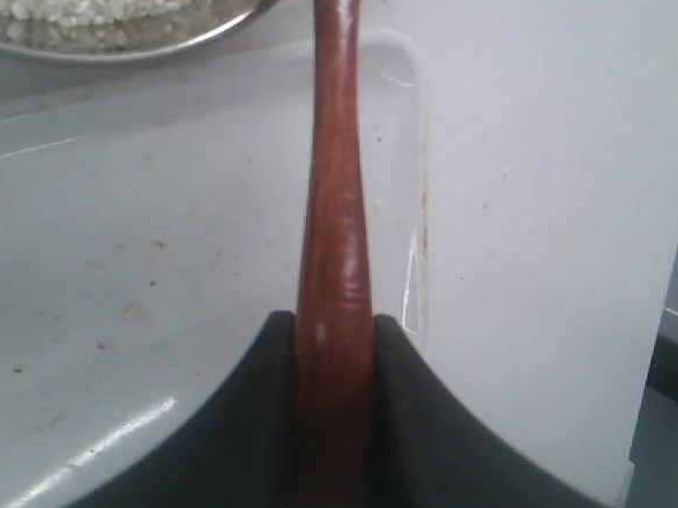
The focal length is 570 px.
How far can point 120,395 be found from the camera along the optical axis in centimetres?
22.8

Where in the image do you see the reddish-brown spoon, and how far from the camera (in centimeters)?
(335, 207), 9.7 centimeters

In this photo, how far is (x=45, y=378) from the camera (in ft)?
0.683

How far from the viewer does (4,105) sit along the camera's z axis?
0.172 metres

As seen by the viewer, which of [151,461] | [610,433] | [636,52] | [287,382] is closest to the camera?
[151,461]

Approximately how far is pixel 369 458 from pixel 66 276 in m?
0.163

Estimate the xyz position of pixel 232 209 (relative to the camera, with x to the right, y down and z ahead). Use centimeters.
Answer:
(-4.3, -1.8, 23.1)

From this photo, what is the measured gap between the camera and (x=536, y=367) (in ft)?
1.379

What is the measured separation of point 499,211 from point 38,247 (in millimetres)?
245

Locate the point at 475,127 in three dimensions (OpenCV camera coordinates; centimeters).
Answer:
(7.3, -6.7, 30.2)

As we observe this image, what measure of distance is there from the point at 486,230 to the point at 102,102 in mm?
225

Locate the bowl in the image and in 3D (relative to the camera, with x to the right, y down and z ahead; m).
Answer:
[140, 50], at (-0.050, -0.052, 0.143)

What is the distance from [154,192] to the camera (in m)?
0.209

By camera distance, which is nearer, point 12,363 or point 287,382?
point 287,382

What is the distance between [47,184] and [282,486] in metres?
0.159

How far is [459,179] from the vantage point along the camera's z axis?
1.008 feet

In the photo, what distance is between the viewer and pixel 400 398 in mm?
85

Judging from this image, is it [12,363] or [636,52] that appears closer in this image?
[12,363]

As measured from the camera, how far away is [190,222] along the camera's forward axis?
0.221 metres
